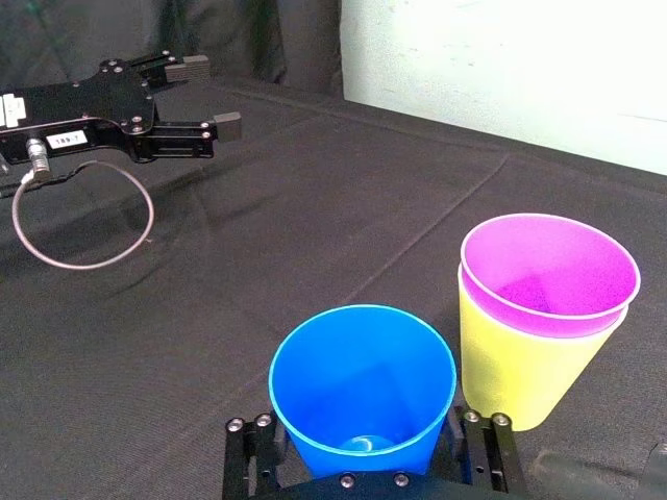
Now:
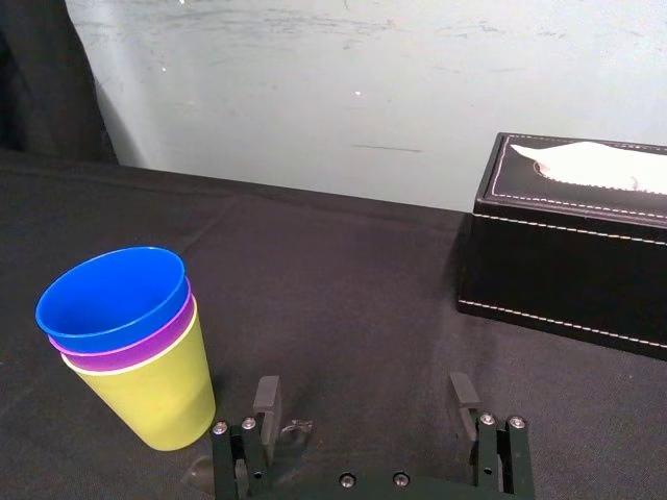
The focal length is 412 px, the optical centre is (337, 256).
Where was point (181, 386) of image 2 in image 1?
[579, 372]
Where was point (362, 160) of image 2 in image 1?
[625, 132]
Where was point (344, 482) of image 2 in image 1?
on the gripper
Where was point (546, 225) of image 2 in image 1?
out of view
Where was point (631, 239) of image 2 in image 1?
out of view
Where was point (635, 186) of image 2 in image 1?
out of view
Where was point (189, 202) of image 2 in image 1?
[452, 152]
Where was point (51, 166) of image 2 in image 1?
[301, 99]
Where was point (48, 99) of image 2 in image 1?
[297, 34]
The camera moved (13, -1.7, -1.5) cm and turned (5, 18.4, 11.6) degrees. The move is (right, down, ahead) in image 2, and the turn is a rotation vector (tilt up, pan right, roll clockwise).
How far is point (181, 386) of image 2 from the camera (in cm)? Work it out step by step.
Same point in image 1: (579, 372)
Lens distortion: small
Without the rotation = (579, 372) rotated by (-5, -18.4, -11.6) degrees = (448, 361)
Disparity in x = 448 - 181 = 267 px
Pixels from centre = 448 - 337 = 111 px
Depth = (focal length * move right - pixels from centre * move ahead) / disparity = (412 * 13 - 111 * (-1.5)) / 267 = (5356 - (-166.5)) / 267 = 5522.5 / 267 = 20.7 cm
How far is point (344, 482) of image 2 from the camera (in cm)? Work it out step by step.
Same point in image 1: it moves with the camera, so can't triangulate
Estimated depth ≈ 11.9 cm
